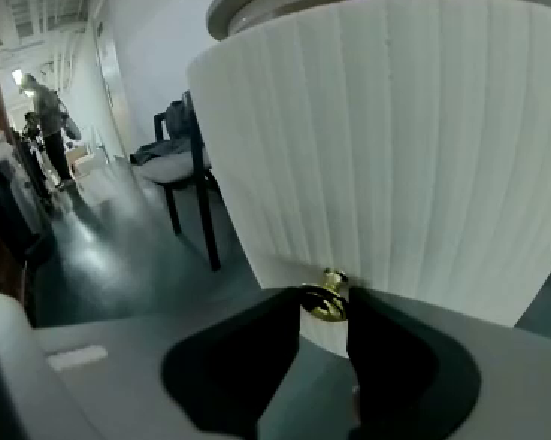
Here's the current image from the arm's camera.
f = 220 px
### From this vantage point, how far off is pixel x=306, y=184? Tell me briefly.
Roughly 9.3 centimeters from the viewpoint.

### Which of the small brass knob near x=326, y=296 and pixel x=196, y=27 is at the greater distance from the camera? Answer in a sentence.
Pixel x=196, y=27 lies farther out.

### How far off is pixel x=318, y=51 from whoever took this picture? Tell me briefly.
5.9 centimeters from the camera.

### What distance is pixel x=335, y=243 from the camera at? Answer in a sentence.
The depth is 10.0 centimeters.

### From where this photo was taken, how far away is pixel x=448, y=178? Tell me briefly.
Approximately 5.9 centimeters.

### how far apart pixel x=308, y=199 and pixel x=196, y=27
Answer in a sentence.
It comes to 134.5 centimeters.

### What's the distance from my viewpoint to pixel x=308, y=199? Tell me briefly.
Depth: 9.6 centimeters.

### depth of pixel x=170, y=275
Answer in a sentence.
I'd estimate 101.3 centimeters.

